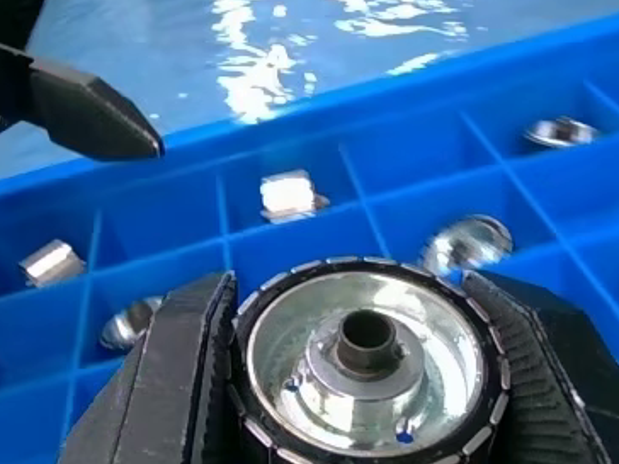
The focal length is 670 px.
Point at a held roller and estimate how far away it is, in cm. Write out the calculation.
Position in the image: (363, 412)
Edge pixels: (237, 410), (504, 410)
Size in the image = 504 - 237 = 267 px
Actual size ≈ 3.1 cm
Depth = focal length * actual size / size in the image = 670 * 3.1 / 267 = 7.8 cm
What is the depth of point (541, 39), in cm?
26.4
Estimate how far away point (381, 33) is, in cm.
45.4
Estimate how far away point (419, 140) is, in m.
0.271
